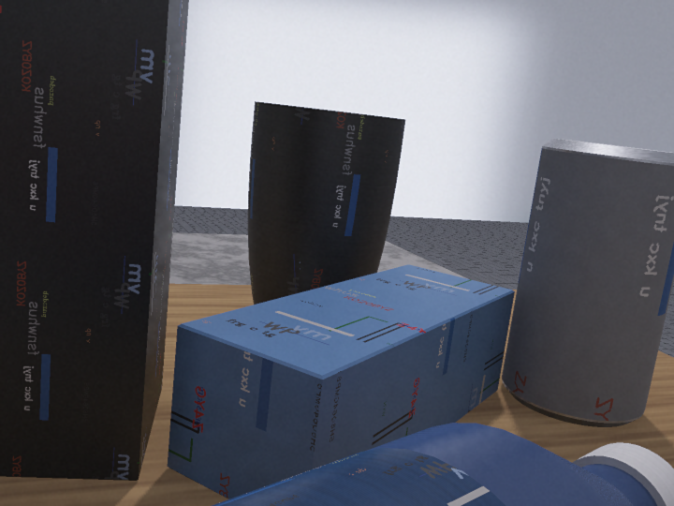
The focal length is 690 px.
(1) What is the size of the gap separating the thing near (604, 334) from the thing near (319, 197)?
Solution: Around 74 mm
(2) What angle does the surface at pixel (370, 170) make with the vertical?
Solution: Around 1°
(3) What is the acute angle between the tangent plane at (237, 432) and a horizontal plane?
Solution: Around 90°
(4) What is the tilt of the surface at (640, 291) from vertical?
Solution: Around 0°
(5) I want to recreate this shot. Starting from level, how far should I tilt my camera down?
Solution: Around 12°
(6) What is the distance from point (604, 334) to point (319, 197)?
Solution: Around 145 mm
